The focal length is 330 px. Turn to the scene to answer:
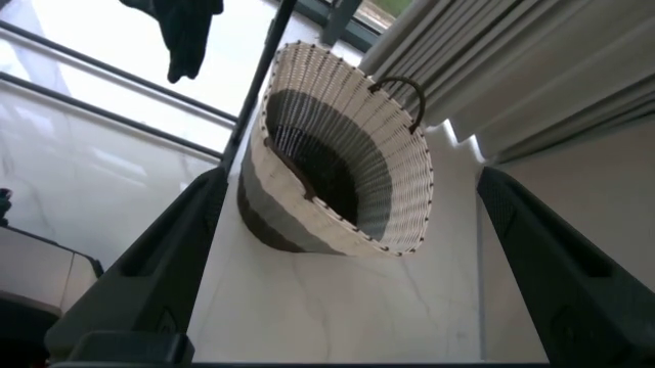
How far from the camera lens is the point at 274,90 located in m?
0.878

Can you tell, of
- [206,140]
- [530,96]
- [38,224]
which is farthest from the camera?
[530,96]

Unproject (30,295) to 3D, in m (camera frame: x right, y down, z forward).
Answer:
(-0.513, 0.195, 0.566)

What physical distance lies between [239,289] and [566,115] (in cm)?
151.5

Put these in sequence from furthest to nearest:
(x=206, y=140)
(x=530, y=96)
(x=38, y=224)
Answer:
(x=530, y=96) > (x=206, y=140) > (x=38, y=224)

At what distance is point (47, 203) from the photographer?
2.499ft

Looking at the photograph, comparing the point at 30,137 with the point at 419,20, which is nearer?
the point at 30,137

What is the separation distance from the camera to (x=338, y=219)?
0.770 meters

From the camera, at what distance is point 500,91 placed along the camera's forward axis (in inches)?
56.31

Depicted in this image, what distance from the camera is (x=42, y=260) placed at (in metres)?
0.601

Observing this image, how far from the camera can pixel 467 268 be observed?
143.1cm

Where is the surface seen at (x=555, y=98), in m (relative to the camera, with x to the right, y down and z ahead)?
(0.989, -0.369, 1.407)

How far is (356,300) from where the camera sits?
3.777 ft

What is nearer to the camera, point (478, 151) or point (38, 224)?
point (38, 224)

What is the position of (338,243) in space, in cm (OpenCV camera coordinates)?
(3.4, 15.5, 86.3)

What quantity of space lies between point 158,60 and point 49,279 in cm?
71.2

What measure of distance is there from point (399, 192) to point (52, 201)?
89.0 centimetres

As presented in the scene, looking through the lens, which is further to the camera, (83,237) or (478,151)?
(478,151)

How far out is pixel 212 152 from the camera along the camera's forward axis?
1.025 m

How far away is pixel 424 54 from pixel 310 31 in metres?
0.497

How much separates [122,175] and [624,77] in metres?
1.794

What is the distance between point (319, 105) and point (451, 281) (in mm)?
911

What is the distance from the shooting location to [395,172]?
3.357 feet
